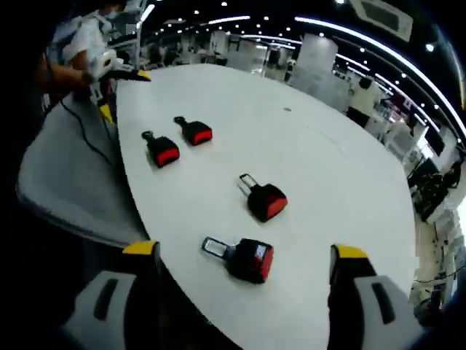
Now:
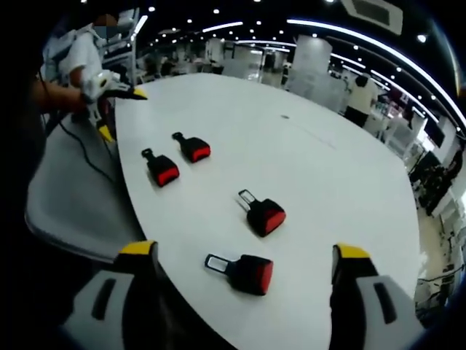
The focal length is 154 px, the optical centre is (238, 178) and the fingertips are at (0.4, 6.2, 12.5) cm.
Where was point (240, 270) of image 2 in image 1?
[239, 256]
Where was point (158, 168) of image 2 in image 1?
[158, 148]
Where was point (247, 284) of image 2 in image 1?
[245, 270]
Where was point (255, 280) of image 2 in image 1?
[255, 266]
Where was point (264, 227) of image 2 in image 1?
[265, 213]
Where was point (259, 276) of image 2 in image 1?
[259, 263]
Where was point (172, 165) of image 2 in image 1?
[172, 146]
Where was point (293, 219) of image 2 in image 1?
[295, 207]
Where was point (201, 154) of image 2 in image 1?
[202, 137]
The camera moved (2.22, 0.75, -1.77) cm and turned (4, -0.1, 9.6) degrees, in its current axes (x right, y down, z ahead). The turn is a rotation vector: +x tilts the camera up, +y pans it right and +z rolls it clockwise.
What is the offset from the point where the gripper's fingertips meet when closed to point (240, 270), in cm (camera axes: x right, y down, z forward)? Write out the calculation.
Match in image 1: (239, 256)
Lens distortion: too large to triangulate
Depth ≈ 17.1 cm
Right of the camera ≈ 0.3 cm
Down from the camera ≈ 11.7 cm
Offset = (right, down, depth) − fingertips = (0.3, 11.7, 17.1) − (0.4, 6.2, 12.5) = (-0.1, 5.5, 4.6) cm
Between the fingers? no
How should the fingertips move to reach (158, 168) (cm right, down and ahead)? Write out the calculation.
Match in image 1: (158, 148)
Lens distortion: too large to triangulate
Depth ≈ 26.6 cm
Right of the camera ≈ -15.2 cm
Down from the camera ≈ -2.0 cm
Offset = (right, down, depth) − fingertips = (-15.2, -2.0, 26.6) − (0.4, 6.2, 12.5) = (-15.6, -8.2, 14.1) cm
Between the fingers? no
